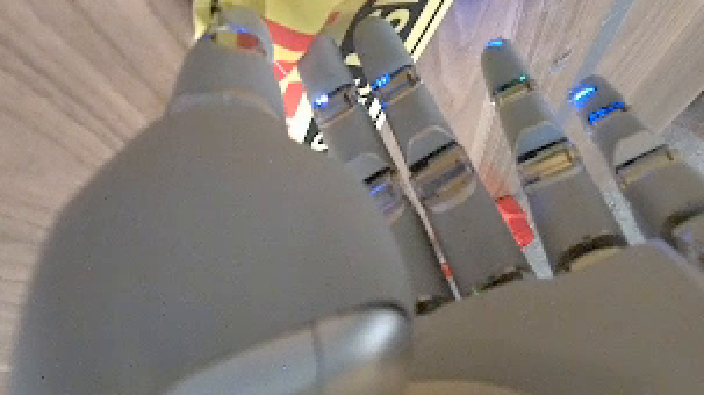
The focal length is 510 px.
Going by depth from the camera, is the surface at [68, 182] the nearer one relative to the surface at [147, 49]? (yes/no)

No

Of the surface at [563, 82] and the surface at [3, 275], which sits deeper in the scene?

The surface at [563, 82]

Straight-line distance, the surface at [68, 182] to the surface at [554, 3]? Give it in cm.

18.6 centimeters

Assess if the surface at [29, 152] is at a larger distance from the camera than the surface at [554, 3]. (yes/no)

No

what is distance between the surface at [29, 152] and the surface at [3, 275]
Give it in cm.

6.8 centimeters

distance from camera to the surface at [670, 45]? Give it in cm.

30.3 centimeters

